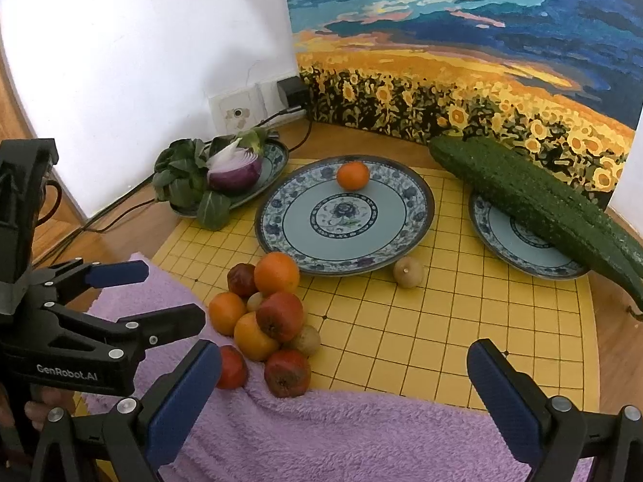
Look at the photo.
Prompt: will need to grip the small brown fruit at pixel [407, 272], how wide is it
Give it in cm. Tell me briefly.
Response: Probably around 2.5 centimeters.

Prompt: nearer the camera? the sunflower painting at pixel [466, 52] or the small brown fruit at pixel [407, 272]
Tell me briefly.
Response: It's the small brown fruit.

